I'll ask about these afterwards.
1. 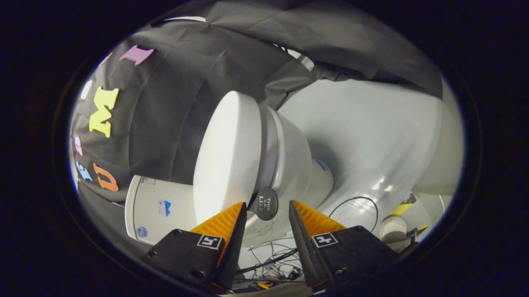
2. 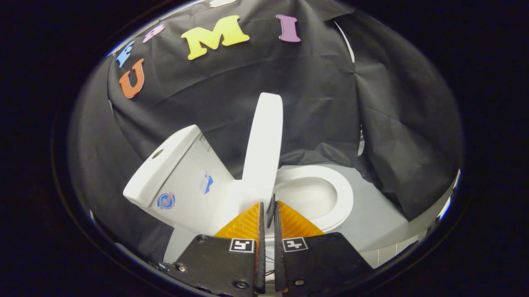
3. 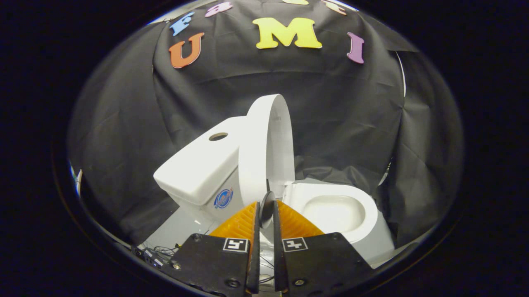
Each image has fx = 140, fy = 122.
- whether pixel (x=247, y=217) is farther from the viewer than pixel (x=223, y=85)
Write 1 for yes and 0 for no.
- 0
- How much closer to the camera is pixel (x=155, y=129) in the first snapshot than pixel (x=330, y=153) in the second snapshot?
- 13.0 inches
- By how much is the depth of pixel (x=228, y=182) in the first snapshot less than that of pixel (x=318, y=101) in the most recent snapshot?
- 20.8 inches
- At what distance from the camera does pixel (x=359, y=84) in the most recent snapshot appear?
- 21.2 inches
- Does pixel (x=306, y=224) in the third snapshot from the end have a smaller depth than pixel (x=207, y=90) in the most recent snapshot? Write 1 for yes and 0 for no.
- 1
